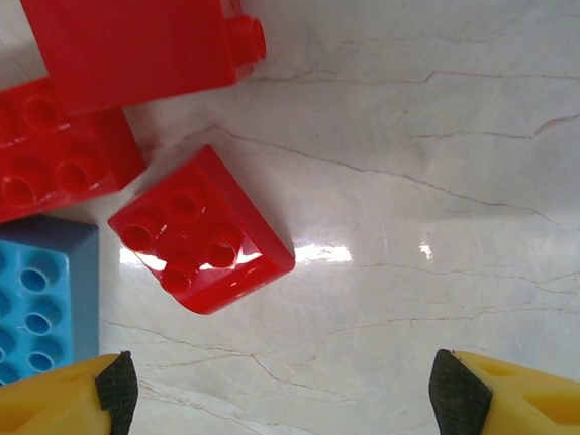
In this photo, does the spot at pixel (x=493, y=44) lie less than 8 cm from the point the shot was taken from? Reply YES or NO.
NO
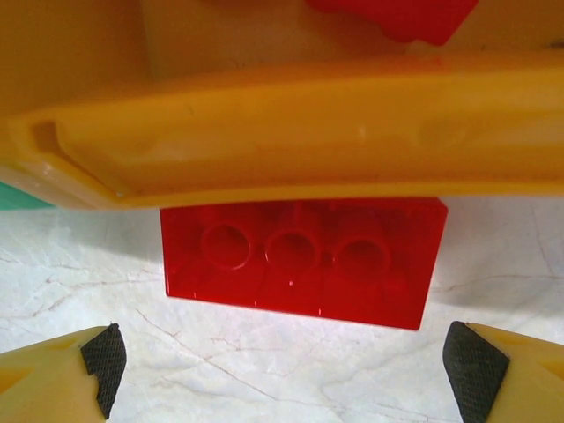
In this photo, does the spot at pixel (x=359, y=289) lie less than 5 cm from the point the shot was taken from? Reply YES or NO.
NO
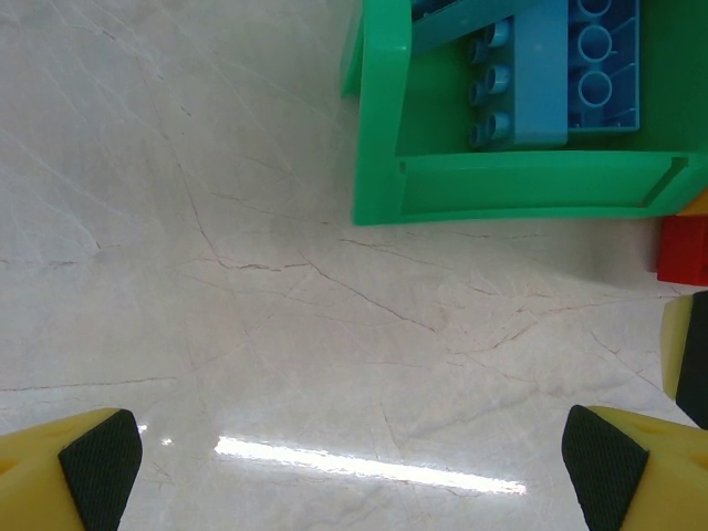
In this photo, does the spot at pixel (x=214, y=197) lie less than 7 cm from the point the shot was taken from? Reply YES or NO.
NO
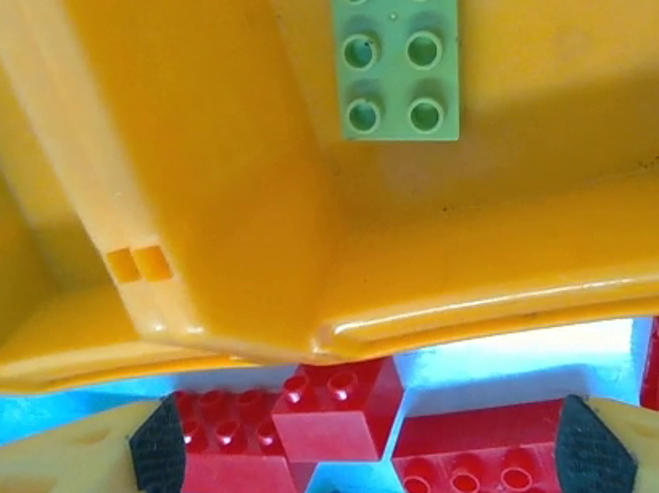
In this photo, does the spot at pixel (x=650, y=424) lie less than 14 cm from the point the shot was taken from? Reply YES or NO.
YES
